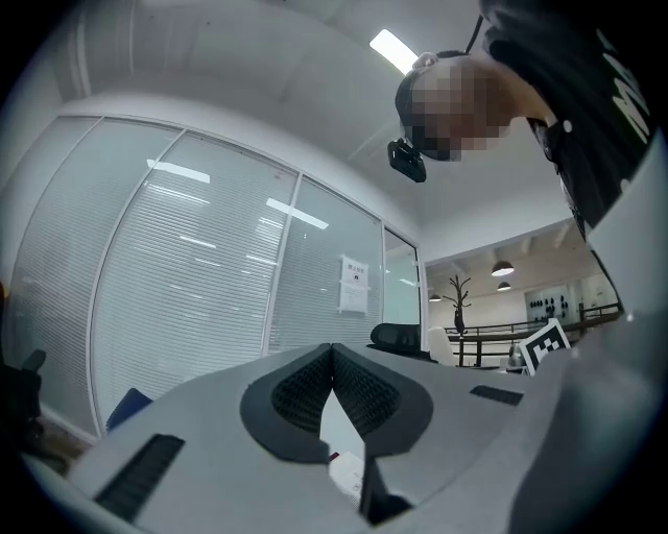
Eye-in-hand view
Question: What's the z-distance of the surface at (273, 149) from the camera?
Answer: approximately 1171 millimetres

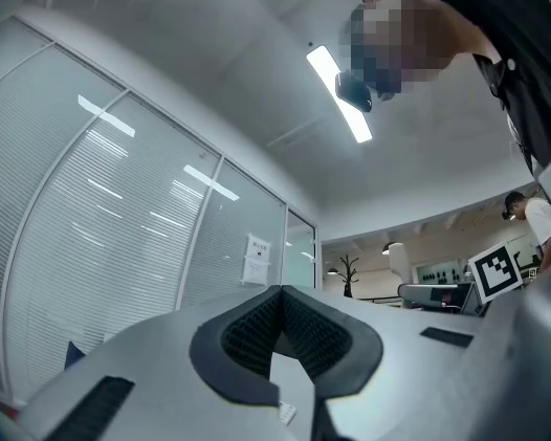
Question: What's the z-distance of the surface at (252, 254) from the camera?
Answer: approximately 1517 millimetres

